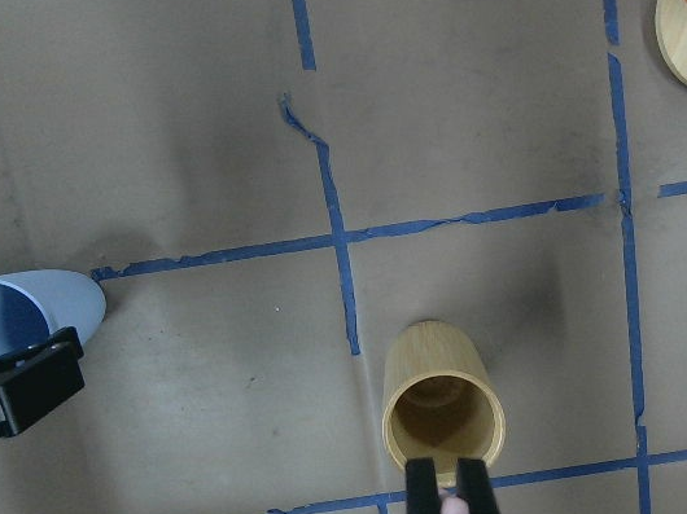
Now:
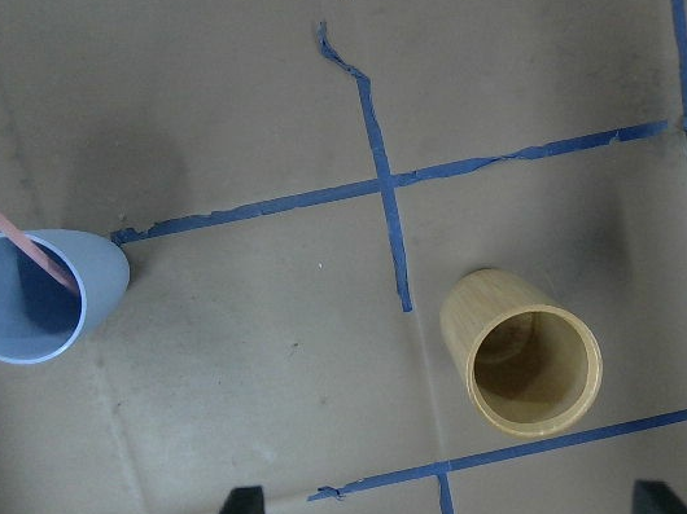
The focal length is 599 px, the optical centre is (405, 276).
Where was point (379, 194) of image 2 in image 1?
[333, 248]
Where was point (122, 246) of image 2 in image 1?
[100, 282]
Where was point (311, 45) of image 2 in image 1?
[276, 113]
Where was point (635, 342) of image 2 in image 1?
[568, 395]
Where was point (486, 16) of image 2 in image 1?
[437, 93]
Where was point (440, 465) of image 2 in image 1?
[380, 496]
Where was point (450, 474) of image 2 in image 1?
[390, 505]
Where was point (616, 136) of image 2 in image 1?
[554, 206]
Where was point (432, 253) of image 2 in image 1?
[380, 303]
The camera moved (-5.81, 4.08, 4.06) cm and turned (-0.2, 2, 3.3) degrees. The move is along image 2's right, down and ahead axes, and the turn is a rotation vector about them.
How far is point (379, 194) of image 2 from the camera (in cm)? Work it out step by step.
Match in image 1: (333, 248)
Lens distortion: small
Without the rotation = (333, 248) rotated by (0.2, -2, -3.3) degrees = (310, 251)
Parallax in x = 310 − 379 = -69 px
Pixels from centre = 310 − 405 = -95 px
Depth = (focal length × move right − pixels from centre × move ahead) / parallax = (599 × (-5.81) − (-95) × 4.06) / (-69) = (-3480.19 − (-385.7)) / (-69) = -3094.49 / (-69) = 44.8 cm
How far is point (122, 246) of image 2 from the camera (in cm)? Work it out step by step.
Match in image 1: (100, 282)
Lens distortion: small
Without the rotation = (100, 282) rotated by (0.2, -2, -3.3) degrees = (74, 298)
Parallax in y = 298 − 246 = 52 px
Pixels from centre = 298 − 276 = 22 px
Depth = (focal length × move down − pixels from centre × move ahead) / parallax = (599 × 4.08 − 22 × 4.06) / 52 = (2443.92 − 89.32) / 52 = 2354.6 / 52 = 45.3 cm
